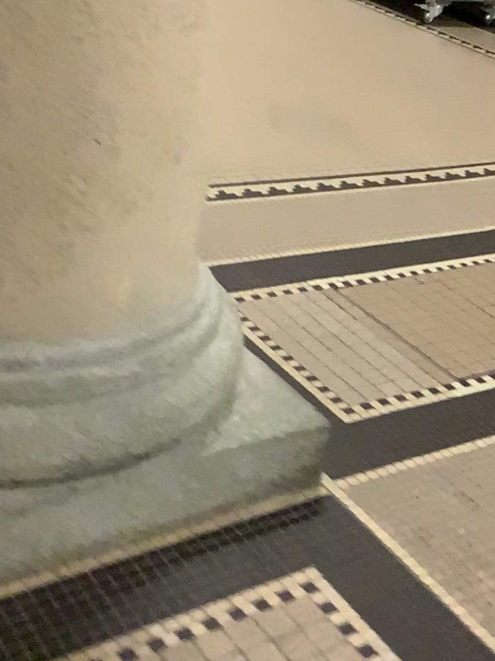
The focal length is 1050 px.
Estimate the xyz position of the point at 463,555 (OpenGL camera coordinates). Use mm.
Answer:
(306, -318, -1494)

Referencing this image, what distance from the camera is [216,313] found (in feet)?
5.10

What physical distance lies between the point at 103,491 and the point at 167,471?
3.8 inches

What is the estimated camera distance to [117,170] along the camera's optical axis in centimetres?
125

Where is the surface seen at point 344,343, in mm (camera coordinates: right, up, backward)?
(186, -24, -2001)

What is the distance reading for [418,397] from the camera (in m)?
1.86

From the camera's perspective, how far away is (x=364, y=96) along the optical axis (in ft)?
11.9

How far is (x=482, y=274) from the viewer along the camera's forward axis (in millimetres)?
2413

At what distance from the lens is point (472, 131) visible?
348cm

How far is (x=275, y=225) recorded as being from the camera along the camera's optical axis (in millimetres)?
2486

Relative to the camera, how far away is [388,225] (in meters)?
2.60

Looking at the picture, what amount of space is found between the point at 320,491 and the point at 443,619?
0.29 m

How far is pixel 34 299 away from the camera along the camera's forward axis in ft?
4.20

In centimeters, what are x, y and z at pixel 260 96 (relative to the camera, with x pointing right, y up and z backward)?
(4, 77, -342)

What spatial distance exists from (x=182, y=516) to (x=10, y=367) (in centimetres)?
32
